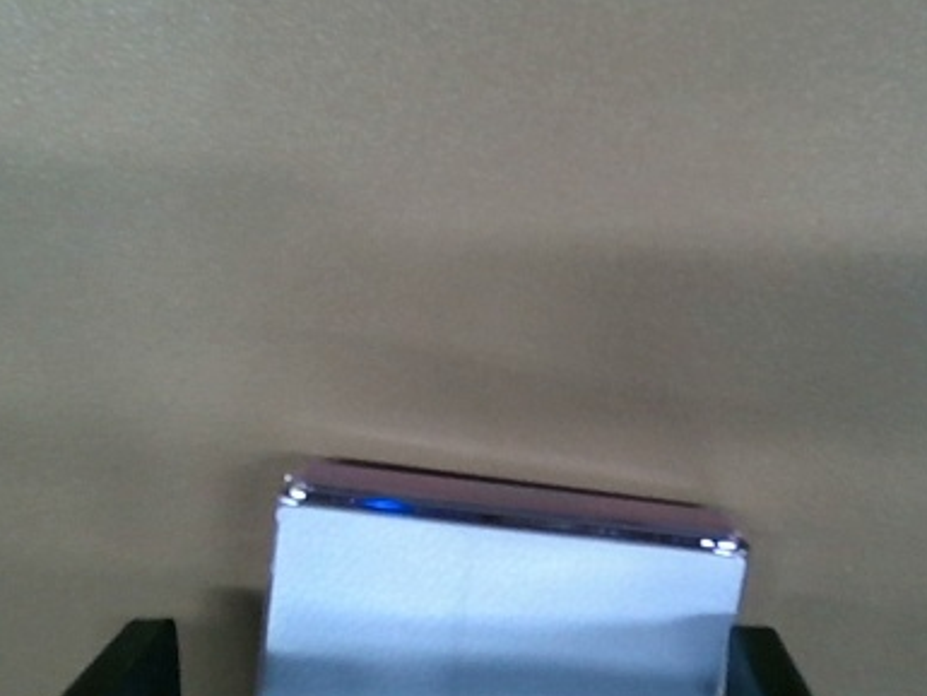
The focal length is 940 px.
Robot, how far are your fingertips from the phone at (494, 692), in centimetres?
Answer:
Roughly 1.5 cm.
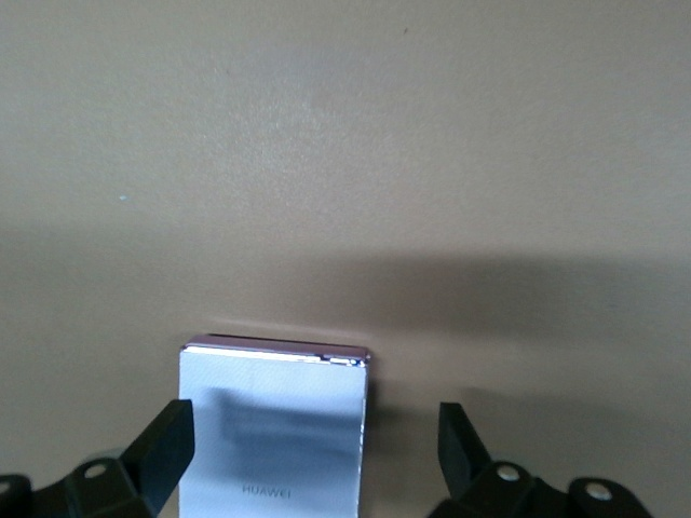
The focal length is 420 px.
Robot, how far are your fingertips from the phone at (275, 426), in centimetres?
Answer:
Roughly 1.8 cm.
